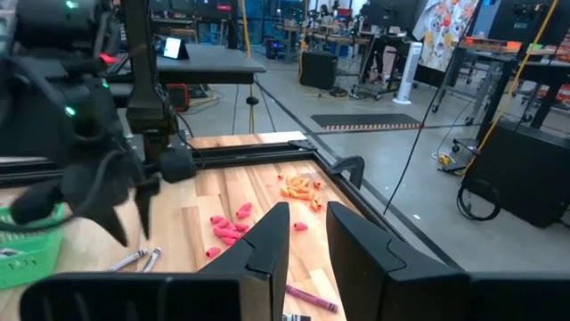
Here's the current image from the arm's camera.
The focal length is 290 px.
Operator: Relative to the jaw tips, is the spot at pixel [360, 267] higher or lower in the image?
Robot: The spot at pixel [360, 267] is lower in the image.
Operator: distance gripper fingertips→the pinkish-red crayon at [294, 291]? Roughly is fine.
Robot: That's about 31 centimeters.
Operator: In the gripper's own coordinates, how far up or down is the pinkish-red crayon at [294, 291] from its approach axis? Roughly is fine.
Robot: Shift 24 centimeters down.
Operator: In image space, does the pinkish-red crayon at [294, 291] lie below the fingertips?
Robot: Yes.
